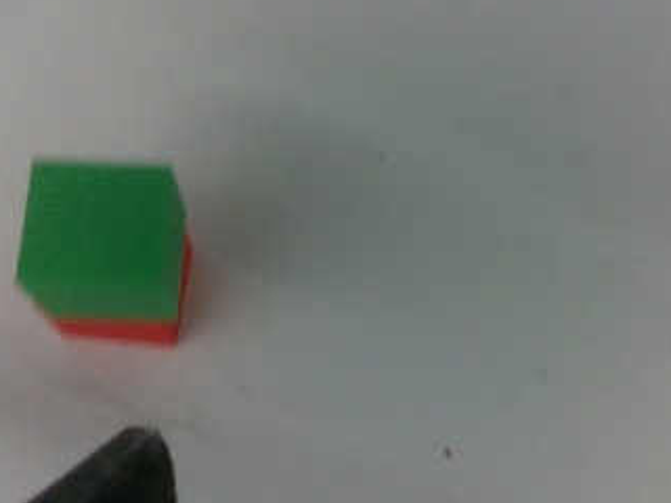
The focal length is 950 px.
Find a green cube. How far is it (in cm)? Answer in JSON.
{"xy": [103, 229], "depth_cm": 35.7}
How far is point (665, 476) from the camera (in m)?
0.446
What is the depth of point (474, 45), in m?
0.526
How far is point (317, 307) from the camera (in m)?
0.458
